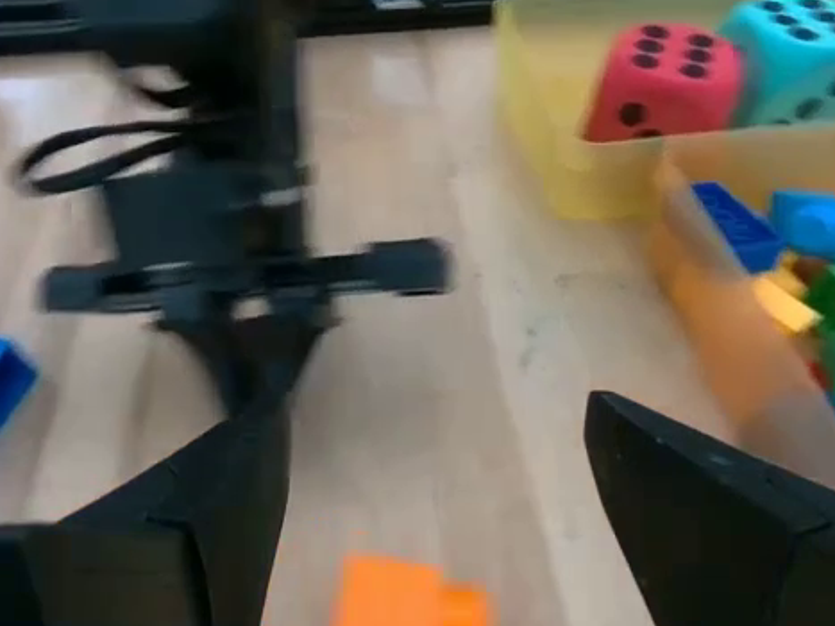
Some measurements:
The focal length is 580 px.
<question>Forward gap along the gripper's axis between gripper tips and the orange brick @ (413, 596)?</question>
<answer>7.5 centimetres</answer>
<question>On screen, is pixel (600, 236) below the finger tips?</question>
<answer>no</answer>
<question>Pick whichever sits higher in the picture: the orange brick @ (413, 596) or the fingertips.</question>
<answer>the fingertips</answer>
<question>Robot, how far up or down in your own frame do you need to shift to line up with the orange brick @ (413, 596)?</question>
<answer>12.3 centimetres down</answer>
